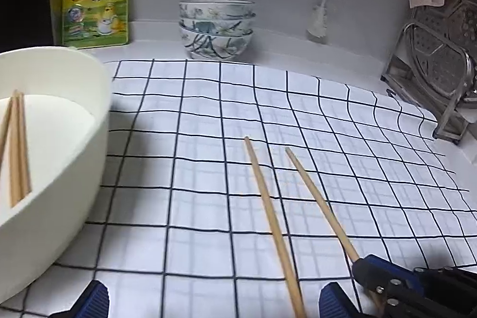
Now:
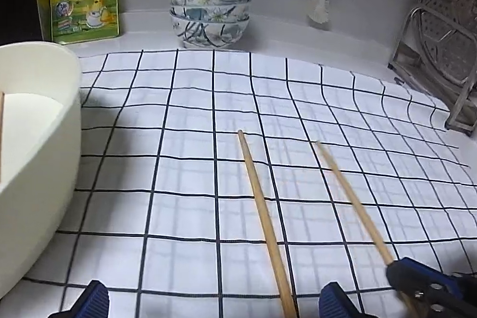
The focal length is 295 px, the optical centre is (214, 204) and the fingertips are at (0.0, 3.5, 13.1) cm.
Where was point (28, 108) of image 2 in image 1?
[48, 110]
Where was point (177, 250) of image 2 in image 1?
[195, 239]
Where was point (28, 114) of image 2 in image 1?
[48, 115]
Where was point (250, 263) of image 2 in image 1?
[258, 251]
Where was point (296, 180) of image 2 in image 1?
[296, 182]
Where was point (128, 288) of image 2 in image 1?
[153, 271]
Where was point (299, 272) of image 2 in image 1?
[301, 259]
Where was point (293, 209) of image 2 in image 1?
[294, 207]
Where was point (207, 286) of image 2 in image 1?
[223, 269]
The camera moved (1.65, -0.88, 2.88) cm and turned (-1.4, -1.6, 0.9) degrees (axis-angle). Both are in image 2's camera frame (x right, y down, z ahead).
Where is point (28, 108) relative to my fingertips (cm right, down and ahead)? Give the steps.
Match in image 1: (48, 110)
Lens distortion: too large to triangulate
Estimated depth ≈ 23.7 cm
Right of the camera ≈ -18.4 cm
Down from the camera ≈ -9.4 cm
From the fingertips = (right, down, depth) − fingertips = (-18.4, -9.4, 23.7) − (0.0, 3.5, 13.1) = (-18.4, -12.9, 10.6) cm
Would the fingertips close on that exact spot? no
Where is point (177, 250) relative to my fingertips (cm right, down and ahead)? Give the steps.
Match in image 1: (195, 239)
Lens distortion: small
Without the rotation = (195, 239) rotated by (1.4, 1.6, -0.9) degrees = (204, 232)
Parallax in x = 204 − 177 = 27 px
Pixels from centre = 204 − 214 = -10 px
Depth = (focal length × move right − pixels from centre × move ahead) ÷ parallax = (295 × 1.65 − (-10) × 2.88) ÷ 27 = (486.75 − (-28.8)) ÷ 27 = 515.55 ÷ 27 = 19.1 cm
Right of the camera = (x − centre x) × depth ÷ focal length = (177 − 214) × 19.1 ÷ 295 = -2.4 cm
Down from the camera = (y − centre y) × depth ÷ focal length = (250 − 204) × 19.1 ÷ 295 = 3.0 cm
From the fingertips = (right, down, depth) − fingertips = (-2.4, 3.0, 19.1) − (0.0, 3.5, 13.1) = (-2.4, -0.5, 6.0) cm
Would the fingertips close on that exact spot? no
